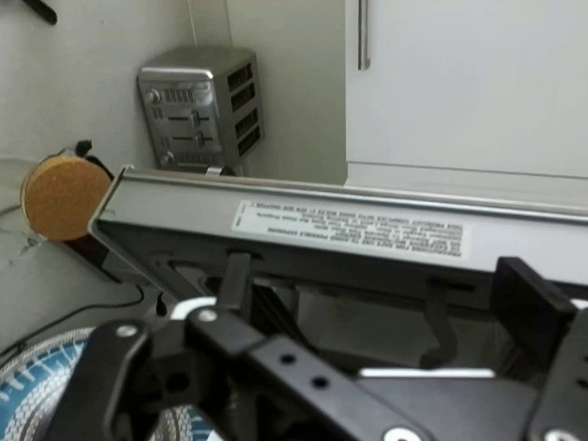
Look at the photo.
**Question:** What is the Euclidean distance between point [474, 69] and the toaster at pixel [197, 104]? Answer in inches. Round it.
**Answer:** 22 inches

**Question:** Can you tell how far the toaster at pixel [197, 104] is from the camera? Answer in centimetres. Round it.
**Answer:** 96 centimetres

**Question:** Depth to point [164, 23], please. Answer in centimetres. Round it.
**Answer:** 105 centimetres

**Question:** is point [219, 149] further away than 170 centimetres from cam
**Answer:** No

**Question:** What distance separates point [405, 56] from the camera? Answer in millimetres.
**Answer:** 755 millimetres

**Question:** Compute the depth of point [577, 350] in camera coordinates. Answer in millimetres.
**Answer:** 96 millimetres

